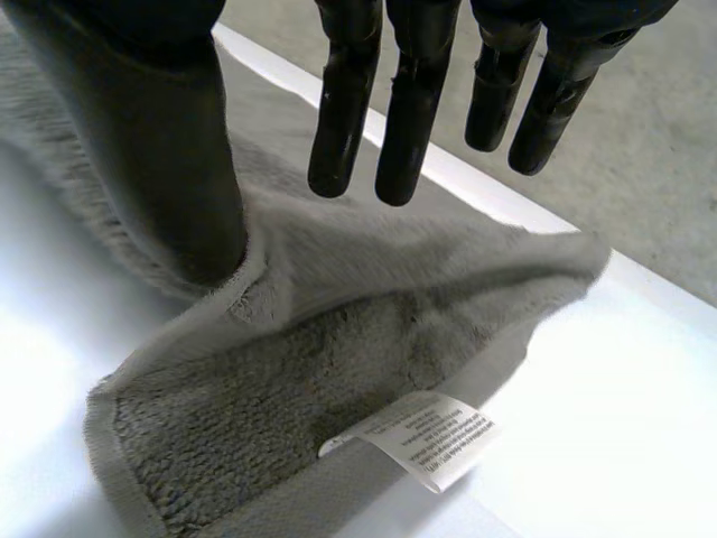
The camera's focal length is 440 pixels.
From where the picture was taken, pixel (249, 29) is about 0.781 m away.
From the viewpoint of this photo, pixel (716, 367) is 0.351 m away.
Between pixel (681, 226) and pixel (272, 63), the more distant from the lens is pixel (272, 63).
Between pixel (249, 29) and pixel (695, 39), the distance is 0.661 m.
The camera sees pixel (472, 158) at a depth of 0.653 m.
